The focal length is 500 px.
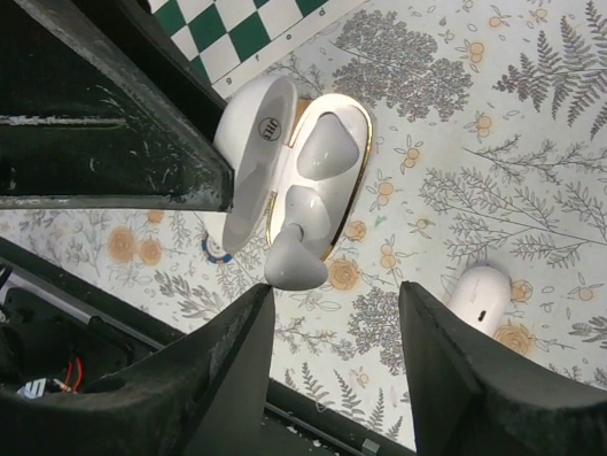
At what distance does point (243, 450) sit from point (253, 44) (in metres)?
0.435

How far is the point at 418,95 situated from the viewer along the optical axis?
406mm

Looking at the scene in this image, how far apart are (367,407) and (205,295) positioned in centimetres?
18.8

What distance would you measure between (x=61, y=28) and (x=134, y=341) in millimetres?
448

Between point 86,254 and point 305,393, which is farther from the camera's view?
point 86,254

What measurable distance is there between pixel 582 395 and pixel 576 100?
1.159ft

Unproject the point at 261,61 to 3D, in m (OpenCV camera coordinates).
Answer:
(-0.039, -0.157, 0.472)

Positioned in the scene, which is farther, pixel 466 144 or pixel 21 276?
pixel 21 276

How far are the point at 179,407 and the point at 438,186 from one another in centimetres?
35.7

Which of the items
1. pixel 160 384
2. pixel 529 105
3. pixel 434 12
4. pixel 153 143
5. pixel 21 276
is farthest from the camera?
pixel 21 276

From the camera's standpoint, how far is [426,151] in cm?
40.1

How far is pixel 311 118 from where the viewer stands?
14.2 cm

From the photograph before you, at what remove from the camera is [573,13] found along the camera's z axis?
1.166 feet

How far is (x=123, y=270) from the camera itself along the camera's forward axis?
0.541 meters

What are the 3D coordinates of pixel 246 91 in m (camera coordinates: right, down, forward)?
(-0.015, -0.036, 0.133)

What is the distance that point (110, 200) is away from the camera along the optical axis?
140 millimetres

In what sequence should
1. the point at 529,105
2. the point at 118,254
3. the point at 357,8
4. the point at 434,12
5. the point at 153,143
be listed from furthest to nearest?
the point at 118,254, the point at 357,8, the point at 434,12, the point at 529,105, the point at 153,143

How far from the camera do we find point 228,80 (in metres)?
0.488

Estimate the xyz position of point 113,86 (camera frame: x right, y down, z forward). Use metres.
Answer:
(-0.050, -0.038, 0.136)

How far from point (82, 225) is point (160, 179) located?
18.96 inches

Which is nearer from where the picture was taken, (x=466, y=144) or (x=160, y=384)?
(x=160, y=384)

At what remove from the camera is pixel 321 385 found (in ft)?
1.429

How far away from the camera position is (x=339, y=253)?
43.3cm
